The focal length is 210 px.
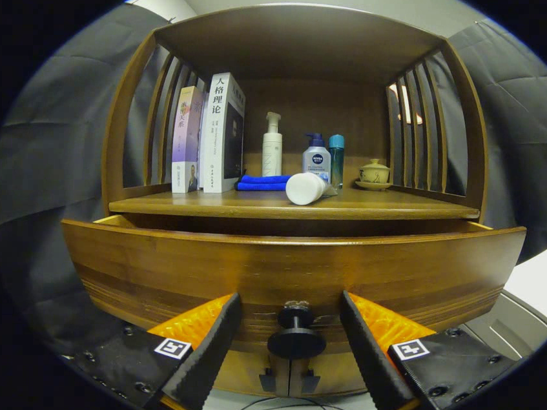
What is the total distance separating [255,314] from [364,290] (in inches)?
3.36

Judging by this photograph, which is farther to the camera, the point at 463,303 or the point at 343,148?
the point at 343,148

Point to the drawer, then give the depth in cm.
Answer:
(291, 269), 13.4 cm

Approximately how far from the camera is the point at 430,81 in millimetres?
260

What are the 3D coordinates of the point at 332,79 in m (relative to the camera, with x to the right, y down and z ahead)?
(0.160, -0.429, 0.504)

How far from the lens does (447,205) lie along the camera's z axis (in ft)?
0.78

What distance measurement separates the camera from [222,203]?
24.6 cm

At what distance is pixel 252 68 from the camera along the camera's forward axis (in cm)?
45.0

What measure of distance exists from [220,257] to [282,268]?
4.3 cm

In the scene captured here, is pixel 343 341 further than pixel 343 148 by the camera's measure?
No

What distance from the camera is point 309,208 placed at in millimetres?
215

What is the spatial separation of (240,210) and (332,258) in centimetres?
11.9

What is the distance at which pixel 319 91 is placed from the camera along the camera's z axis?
1.718 feet

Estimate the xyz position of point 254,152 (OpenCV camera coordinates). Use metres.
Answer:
(-0.052, -0.162, 0.548)

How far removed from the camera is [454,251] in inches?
4.87

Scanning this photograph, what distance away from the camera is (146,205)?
0.24 metres

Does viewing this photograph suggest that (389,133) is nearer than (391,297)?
No

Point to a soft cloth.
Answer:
(263, 181)

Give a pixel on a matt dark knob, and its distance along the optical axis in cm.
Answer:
[295,334], 10.1 cm

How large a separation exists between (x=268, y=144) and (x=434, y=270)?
15.93 inches
